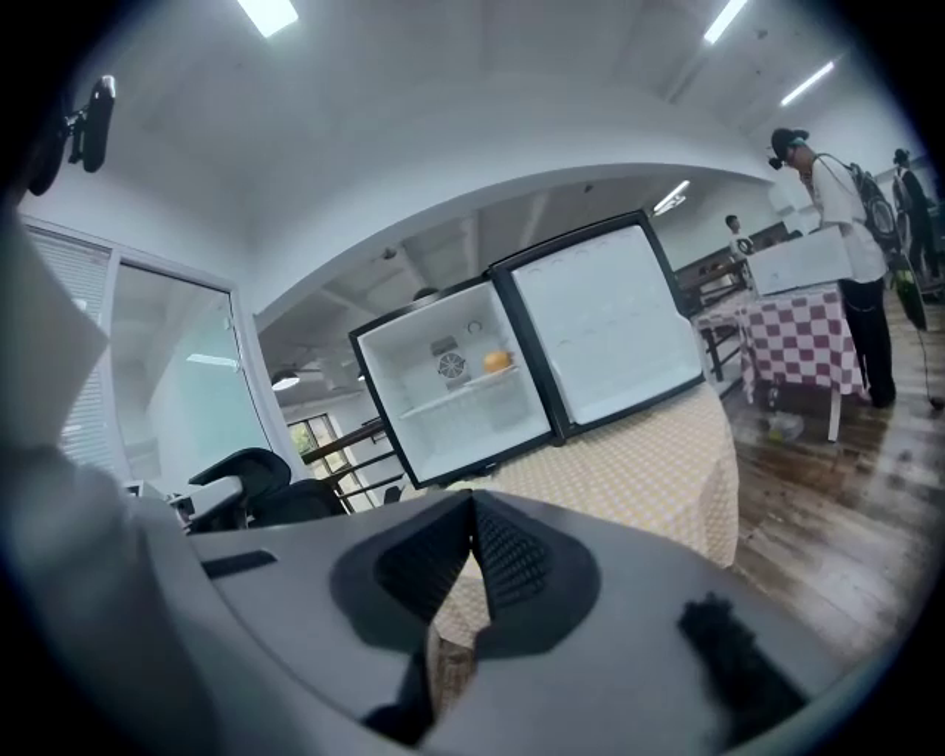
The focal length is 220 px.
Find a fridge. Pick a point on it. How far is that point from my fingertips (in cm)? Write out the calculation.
Where the fingertips would meet: at (460, 480), depth ≈ 10.7 cm
Fridge: at (572, 334), depth ≈ 47.1 cm
Forward = object depth - fingertip depth = 47.1 - 10.7 = 36.4 cm
Right of the fingertips ≈ 22.6 cm
Down from the fingertips ≈ -14.6 cm
Total distance = sqrt(forward^2 + right^2 + down^2) = sqrt(36.4^2 + 22.6^2 + (-14.6)^2) = 45.3 cm
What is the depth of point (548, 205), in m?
3.028
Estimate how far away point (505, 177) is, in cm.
124.2
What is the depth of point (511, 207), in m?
3.118
